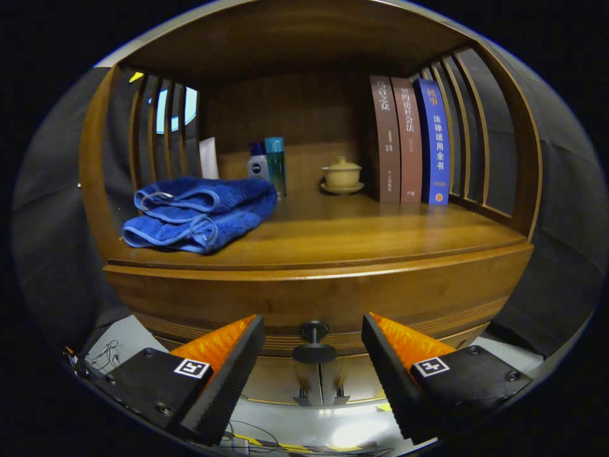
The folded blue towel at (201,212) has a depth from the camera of 215 millimeters.
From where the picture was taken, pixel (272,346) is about 175 millimeters away.
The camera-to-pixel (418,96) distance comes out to 245 millimeters.
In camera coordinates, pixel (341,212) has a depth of 294 millimeters.
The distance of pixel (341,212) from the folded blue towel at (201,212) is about 187 millimeters.
